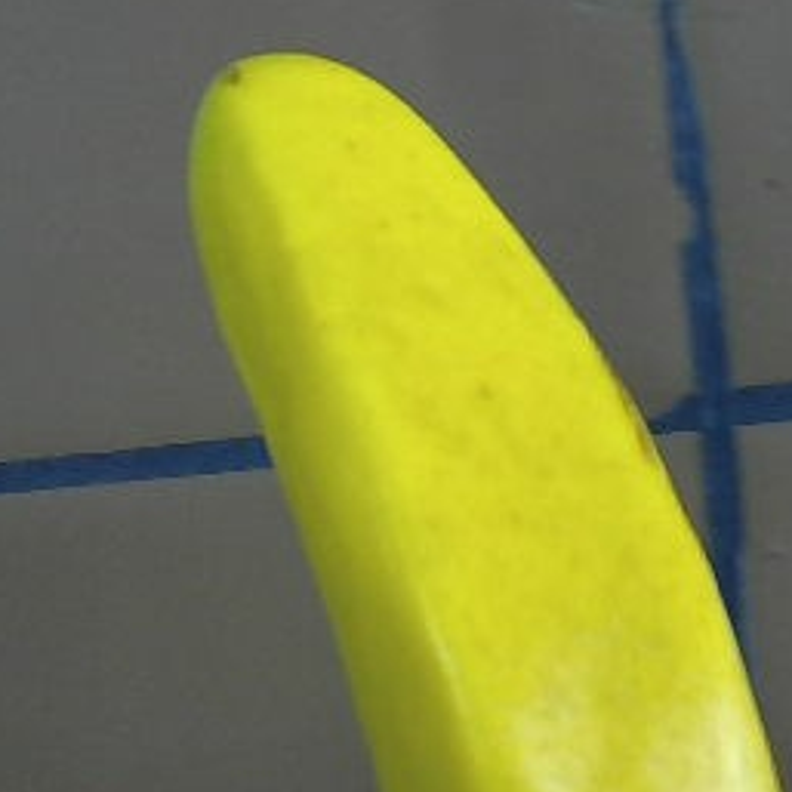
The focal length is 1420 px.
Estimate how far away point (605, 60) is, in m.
0.404
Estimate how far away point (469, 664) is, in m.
0.126
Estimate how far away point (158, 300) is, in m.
0.448
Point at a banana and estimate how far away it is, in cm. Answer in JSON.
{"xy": [553, 701], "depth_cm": 12.6}
